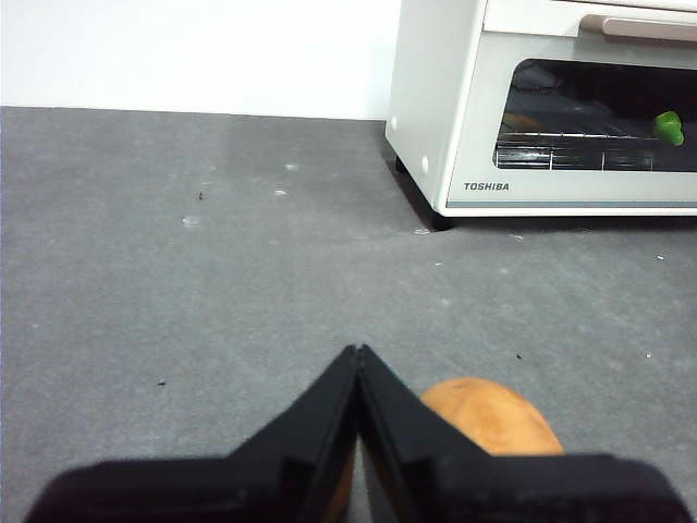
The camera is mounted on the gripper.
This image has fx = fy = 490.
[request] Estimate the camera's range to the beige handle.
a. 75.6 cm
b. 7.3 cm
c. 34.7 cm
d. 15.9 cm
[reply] c. 34.7 cm
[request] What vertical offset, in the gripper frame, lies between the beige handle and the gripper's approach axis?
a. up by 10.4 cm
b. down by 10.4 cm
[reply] a. up by 10.4 cm
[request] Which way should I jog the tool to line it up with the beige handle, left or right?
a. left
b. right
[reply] b. right
